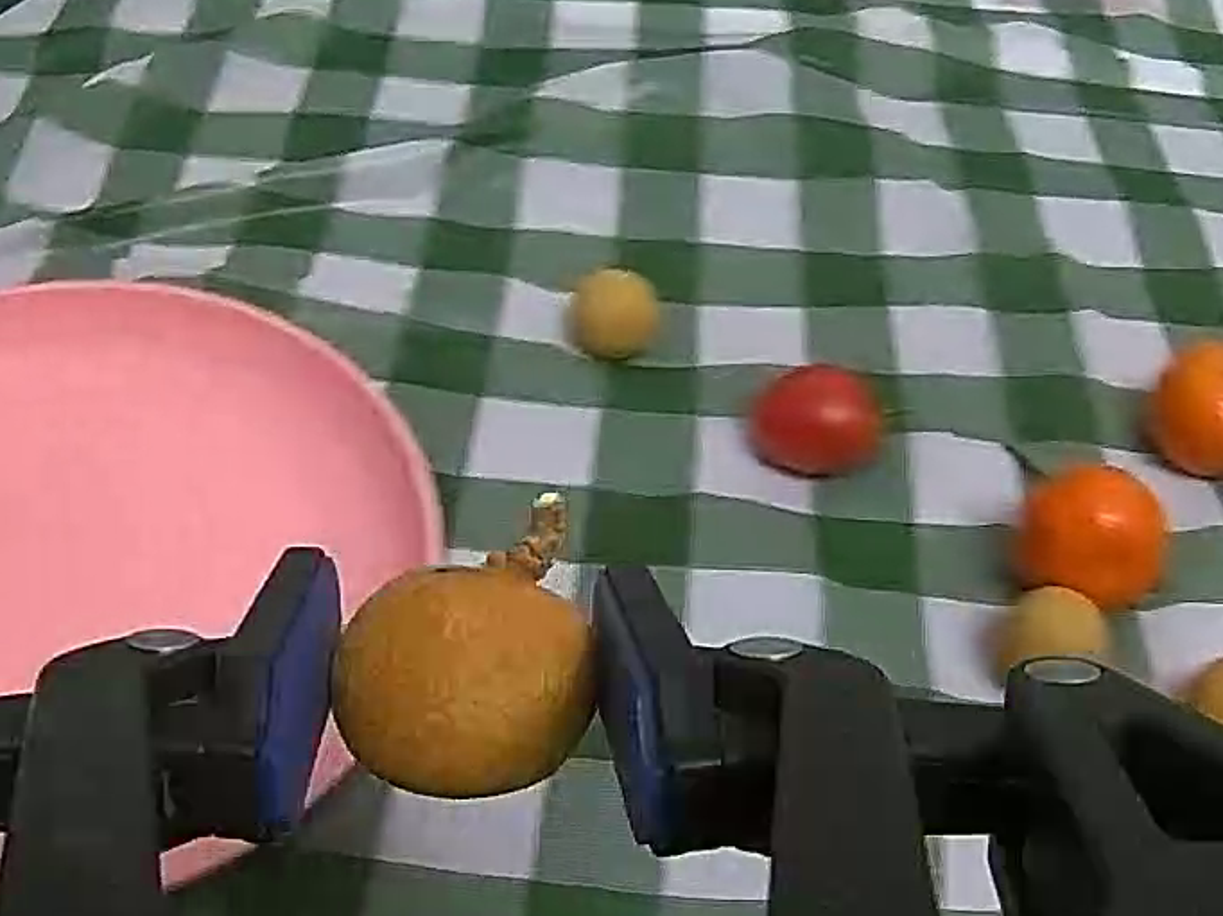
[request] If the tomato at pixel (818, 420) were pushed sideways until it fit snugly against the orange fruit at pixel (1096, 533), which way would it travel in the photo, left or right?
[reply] right
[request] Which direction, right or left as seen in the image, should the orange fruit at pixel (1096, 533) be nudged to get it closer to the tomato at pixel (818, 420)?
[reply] left
